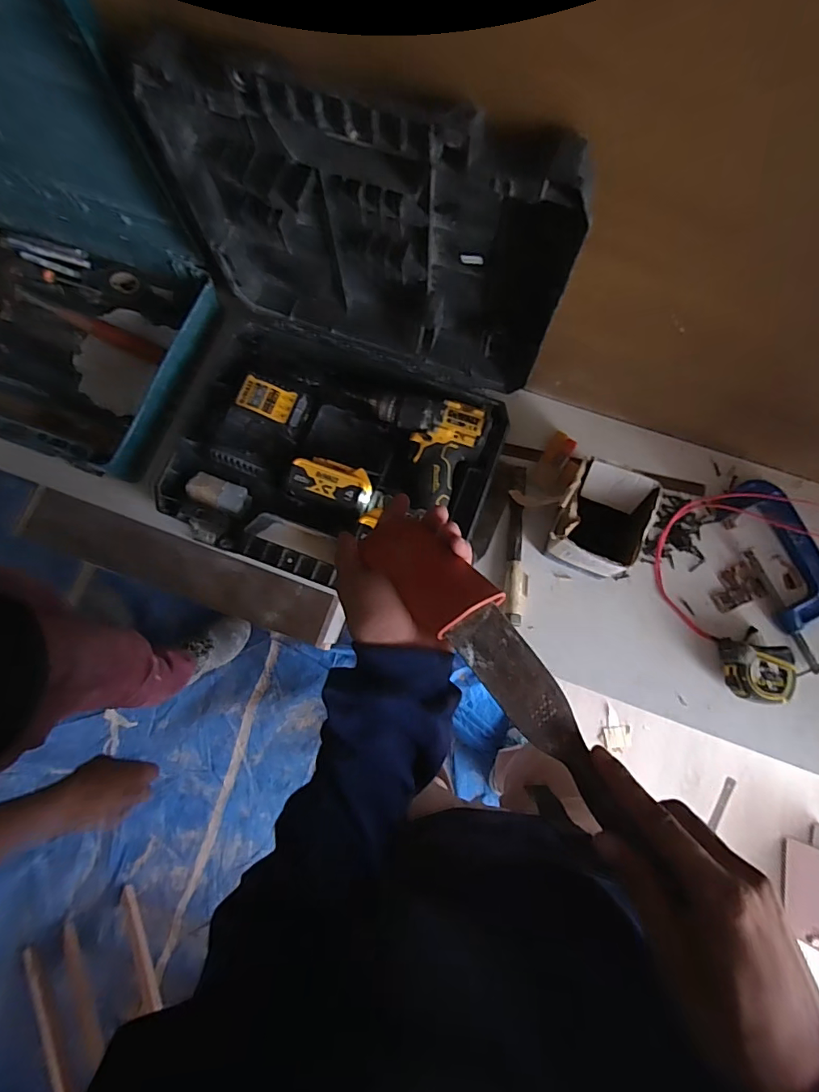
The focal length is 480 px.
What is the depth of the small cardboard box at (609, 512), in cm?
65.9
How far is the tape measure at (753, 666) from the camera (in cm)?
63.6
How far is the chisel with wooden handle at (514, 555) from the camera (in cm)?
69.6
